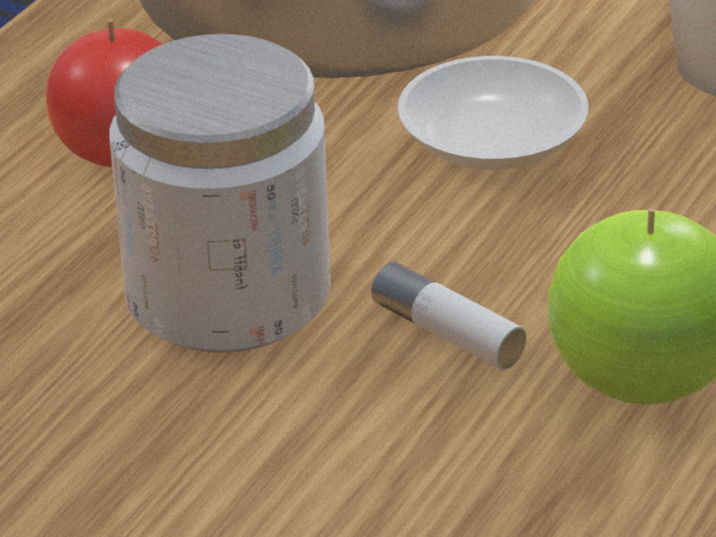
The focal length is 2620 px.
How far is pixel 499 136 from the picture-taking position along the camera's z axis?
44.25 inches

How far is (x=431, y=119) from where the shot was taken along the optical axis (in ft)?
3.71

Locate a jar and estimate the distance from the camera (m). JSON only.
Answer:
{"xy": [221, 192], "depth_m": 0.962}

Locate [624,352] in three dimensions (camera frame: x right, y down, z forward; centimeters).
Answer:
(9.6, 3.0, 94.3)

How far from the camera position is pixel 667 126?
44.65 inches

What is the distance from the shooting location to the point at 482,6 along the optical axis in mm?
1181

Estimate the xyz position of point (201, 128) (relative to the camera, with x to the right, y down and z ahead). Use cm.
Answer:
(-5.7, -5.1, 95.6)

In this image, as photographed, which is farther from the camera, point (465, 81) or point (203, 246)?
point (465, 81)

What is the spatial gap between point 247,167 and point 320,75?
217 mm

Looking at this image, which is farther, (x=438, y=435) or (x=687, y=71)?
(x=687, y=71)

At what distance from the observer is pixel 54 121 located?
1100 millimetres

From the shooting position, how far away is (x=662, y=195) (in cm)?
109.2

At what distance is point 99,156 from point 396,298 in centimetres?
15.8

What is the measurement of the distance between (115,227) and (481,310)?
173mm

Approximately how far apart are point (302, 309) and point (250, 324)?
23 mm

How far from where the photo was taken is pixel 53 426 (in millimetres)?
980

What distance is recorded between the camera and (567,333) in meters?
0.96
